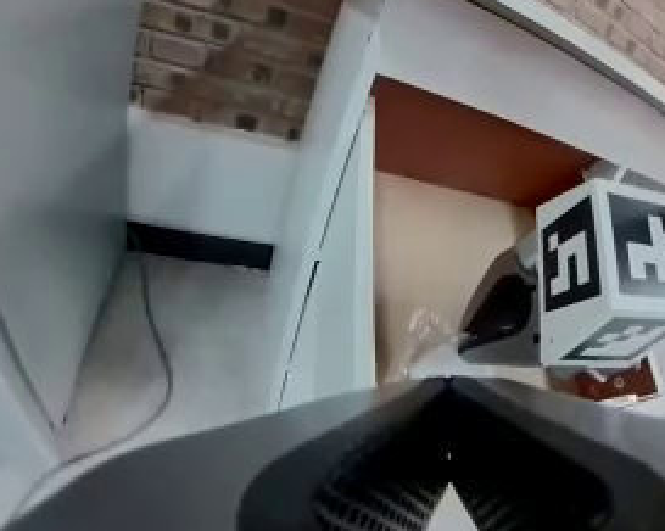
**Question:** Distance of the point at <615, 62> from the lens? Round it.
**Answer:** approx. 0.19 metres

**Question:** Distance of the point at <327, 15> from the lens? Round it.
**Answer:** approx. 0.66 metres

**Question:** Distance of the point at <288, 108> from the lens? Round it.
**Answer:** approx. 0.79 metres

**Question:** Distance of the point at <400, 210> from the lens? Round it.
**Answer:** approx. 0.39 metres

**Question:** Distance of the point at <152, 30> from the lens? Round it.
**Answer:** approx. 0.66 metres

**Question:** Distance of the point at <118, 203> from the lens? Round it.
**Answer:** approx. 0.81 metres

